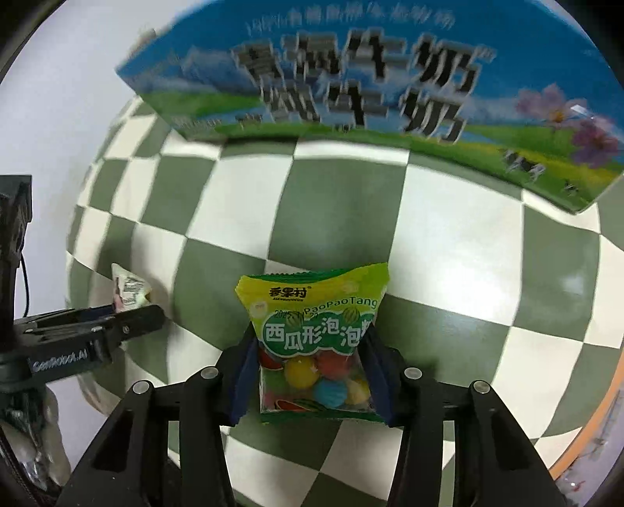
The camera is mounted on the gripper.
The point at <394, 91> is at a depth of 0.094 m.
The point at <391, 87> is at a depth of 0.092 m.
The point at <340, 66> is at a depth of 0.087 m.
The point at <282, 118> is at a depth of 0.144 m.
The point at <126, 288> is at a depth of 0.154 m.
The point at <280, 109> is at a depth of 0.135 m.
